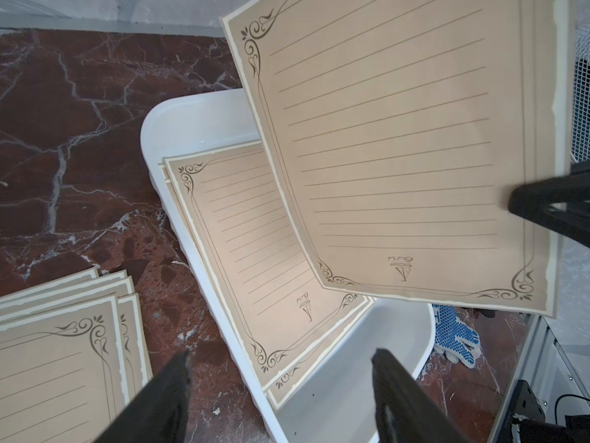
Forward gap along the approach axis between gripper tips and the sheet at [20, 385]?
6.1 centimetres.
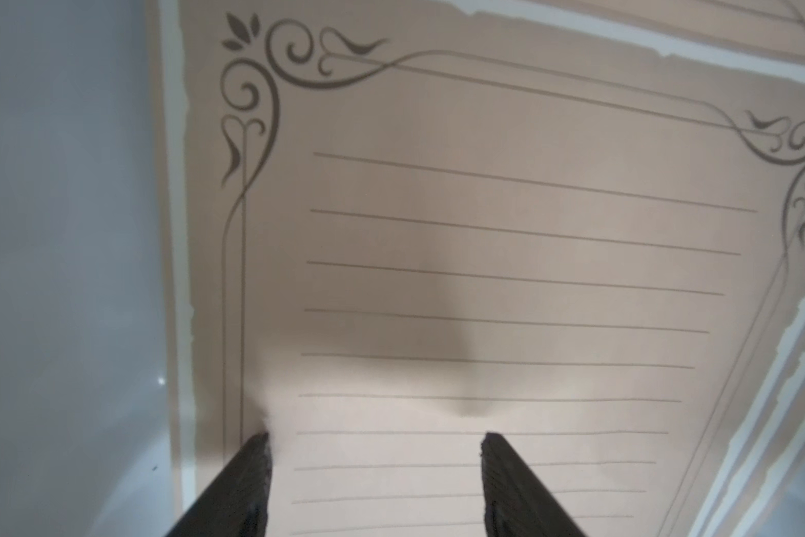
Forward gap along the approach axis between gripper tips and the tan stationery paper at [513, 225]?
2.1 centimetres.
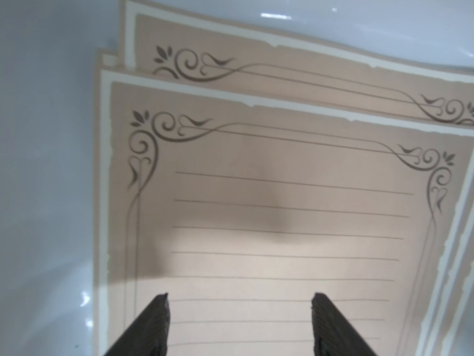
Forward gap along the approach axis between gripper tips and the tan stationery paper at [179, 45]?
4.1 centimetres.
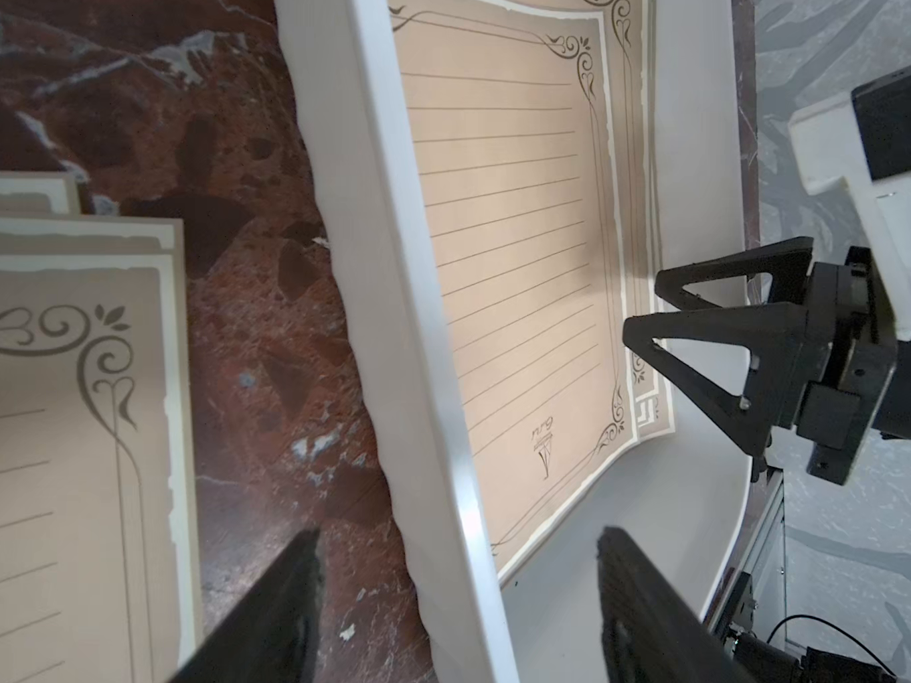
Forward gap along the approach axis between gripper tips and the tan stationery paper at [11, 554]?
0.6 centimetres.
